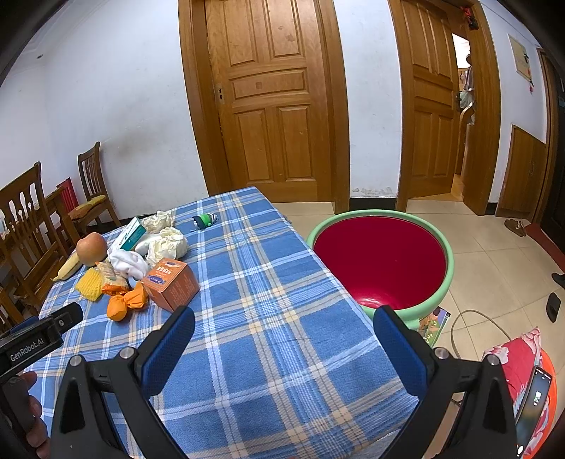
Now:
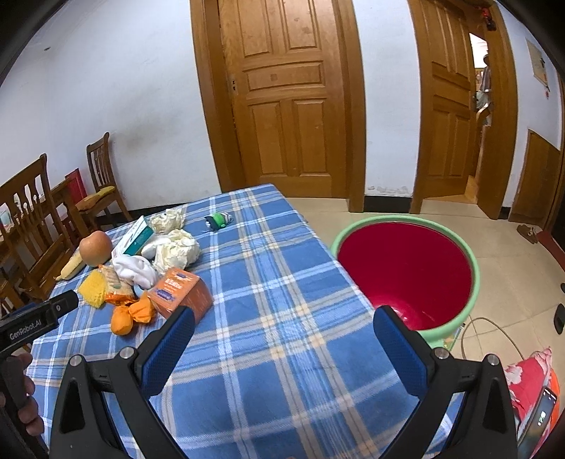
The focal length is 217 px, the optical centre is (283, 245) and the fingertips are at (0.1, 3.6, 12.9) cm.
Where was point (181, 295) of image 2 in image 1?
[171, 279]
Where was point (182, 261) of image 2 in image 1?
[172, 254]
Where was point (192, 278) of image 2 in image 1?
[181, 265]
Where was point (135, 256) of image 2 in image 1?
[130, 251]
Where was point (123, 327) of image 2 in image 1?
[117, 312]
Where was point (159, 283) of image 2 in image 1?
[151, 271]
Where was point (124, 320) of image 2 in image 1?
[119, 306]
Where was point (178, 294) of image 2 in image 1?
[168, 278]
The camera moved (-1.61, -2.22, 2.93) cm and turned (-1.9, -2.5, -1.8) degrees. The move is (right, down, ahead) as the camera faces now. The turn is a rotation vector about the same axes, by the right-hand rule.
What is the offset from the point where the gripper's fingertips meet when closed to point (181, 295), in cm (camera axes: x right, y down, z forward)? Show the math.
Same point in image 1: (171, 279)
Lens distortion: too large to triangulate
Depth ~ 18.6 cm
Right of the camera ~ -9.6 cm
Down from the camera ~ 4.8 cm
Offset = (right, down, depth) - fingertips = (-9.6, 4.8, 18.6) - (0.1, 3.6, 12.9) = (-9.7, 1.2, 5.7) cm
Between the fingers? no
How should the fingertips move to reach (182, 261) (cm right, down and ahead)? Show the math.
Same point in image 1: (172, 254)
Lens distortion: small
Without the rotation = (172, 254) rotated by (1.9, 2.5, 1.8) degrees = (184, 243)
Disparity in y = 243 - 261 = -18 px
Pixels from centre = 243 - 245 = -2 px
Depth = (focal length * move down - pixels from centre * move ahead) / disparity = (217 * (-2.22) - (-2) * 2.93) / (-18) = (-481.74 - (-5.86)) / (-18) = -475.88 / (-18) = 26.4 cm
Right of the camera ~ -13.2 cm
Down from the camera ~ 2.1 cm
Offset = (right, down, depth) - fingertips = (-13.2, 2.1, 26.4) - (0.1, 3.6, 12.9) = (-13.3, -1.5, 13.5) cm
Between the fingers? no
